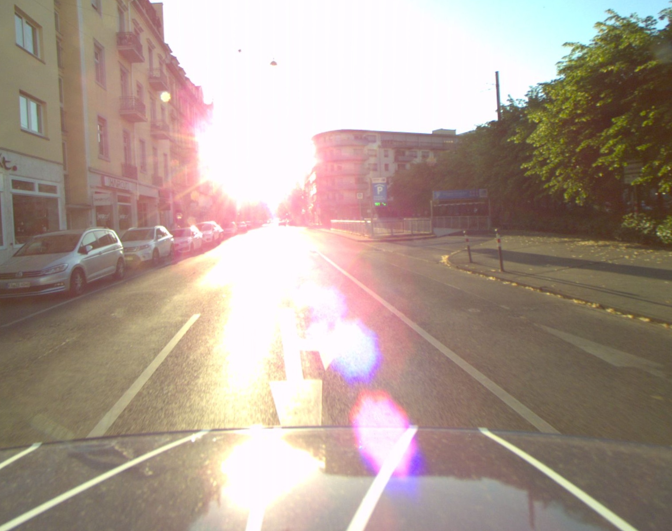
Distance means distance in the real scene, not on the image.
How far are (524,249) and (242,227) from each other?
47440mm

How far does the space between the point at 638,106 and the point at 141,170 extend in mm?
25629

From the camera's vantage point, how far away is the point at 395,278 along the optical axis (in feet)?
35.7

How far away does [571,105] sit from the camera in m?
15.4

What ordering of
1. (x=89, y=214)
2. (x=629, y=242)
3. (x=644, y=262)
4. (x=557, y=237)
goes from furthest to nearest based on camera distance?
(x=557, y=237) > (x=89, y=214) > (x=629, y=242) > (x=644, y=262)

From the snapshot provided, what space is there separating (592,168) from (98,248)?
57.1 ft

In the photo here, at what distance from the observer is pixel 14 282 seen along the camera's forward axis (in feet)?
25.4

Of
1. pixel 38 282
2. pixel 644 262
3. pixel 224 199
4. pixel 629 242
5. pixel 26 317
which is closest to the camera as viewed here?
pixel 26 317

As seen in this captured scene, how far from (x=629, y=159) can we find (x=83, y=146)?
22304 mm

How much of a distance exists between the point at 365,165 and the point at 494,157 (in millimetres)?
53477

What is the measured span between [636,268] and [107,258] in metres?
13.5

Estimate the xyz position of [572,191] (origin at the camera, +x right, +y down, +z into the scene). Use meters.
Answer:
(8.92, -2.99, 16.91)

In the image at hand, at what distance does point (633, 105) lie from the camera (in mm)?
14062

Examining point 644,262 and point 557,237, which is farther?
point 557,237

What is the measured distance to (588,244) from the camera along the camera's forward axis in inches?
645

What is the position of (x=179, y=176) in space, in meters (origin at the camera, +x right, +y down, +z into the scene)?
(-15.14, -8.46, 35.73)

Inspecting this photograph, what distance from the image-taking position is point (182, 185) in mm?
36679

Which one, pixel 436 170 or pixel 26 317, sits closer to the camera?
pixel 26 317

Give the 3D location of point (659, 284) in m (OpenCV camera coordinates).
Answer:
(6.22, 0.29, 9.05)

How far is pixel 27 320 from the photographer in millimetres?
7019

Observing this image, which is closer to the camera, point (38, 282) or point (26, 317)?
point (26, 317)

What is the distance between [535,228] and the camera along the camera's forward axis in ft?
83.9

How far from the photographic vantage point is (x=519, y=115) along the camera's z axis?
27.0m
